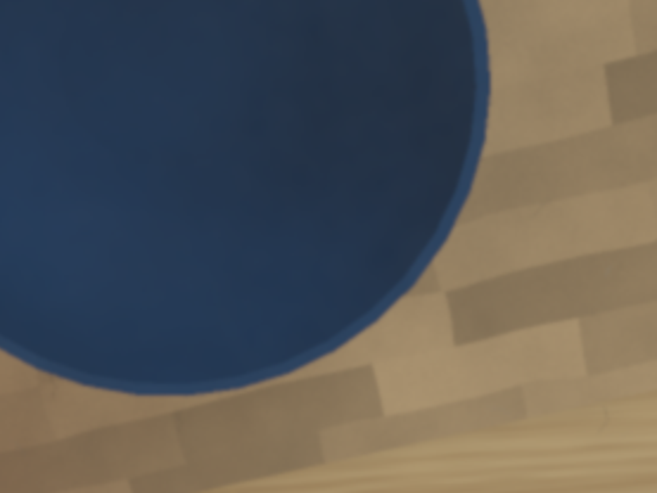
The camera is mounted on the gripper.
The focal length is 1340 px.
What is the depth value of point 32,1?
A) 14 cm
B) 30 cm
B) 30 cm
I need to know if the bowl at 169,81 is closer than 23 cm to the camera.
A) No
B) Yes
A) No
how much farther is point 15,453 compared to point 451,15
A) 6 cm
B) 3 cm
A) 6 cm
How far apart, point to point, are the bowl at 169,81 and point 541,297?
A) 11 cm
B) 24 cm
A) 11 cm
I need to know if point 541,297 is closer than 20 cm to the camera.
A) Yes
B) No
B) No
